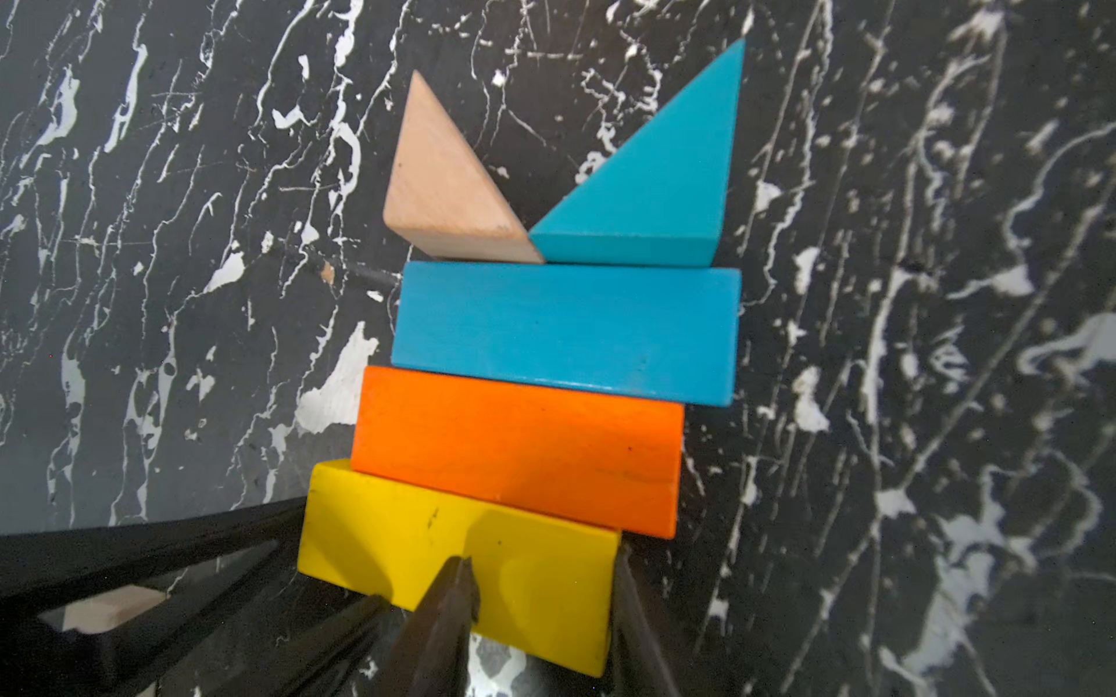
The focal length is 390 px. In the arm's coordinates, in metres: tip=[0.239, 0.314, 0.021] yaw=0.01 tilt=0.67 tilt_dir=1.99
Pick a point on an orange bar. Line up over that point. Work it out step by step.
Orange bar: pixel (552, 451)
Where the gripper would land: (544, 576)
Error right in the picture: about 0.007 m
Error up in the picture: about 0.029 m
Picture right, in the arm's axes = (cos(yaw), sin(yaw)) = (cos(0.01), sin(0.01)) = (1.000, 0.010)
Picture up, in the arm's axes = (-sin(yaw), cos(yaw)) = (-0.010, 1.000)
Move = error right * picture right + error up * picture up = 0.007 * (1.000, 0.010) + 0.029 * (-0.010, 1.000) = (0.007, 0.029) m
Target = tip + move = (0.239, 0.314) + (0.007, 0.029) = (0.246, 0.343) m
Distance to move = sqrt(0.007^2 + 0.029^2) = 0.030 m
Lined up before the move (within 0.02 m)? 0.030 >= 0.02, so no
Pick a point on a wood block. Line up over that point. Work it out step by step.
Wood block: pixel (447, 211)
Where the gripper would land: (544, 576)
Error right in the picture: about -0.011 m
Error up in the picture: about 0.075 m
Picture right, in the arm's axes = (cos(yaw), sin(yaw)) = (cos(0.01), sin(0.01)) = (1.000, 0.010)
Picture up, in the arm's axes = (-sin(yaw), cos(yaw)) = (-0.010, 1.000)
Move = error right * picture right + error up * picture up = -0.011 * (1.000, 0.010) + 0.075 * (-0.010, 1.000) = (-0.012, 0.075) m
Target = tip + move = (0.239, 0.314) + (-0.012, 0.075) = (0.227, 0.389) m
Distance to move = sqrt((-0.012)^2 + 0.075^2) = 0.076 m
Lined up before the move (within 0.02 m)? 0.076 >= 0.02, so no
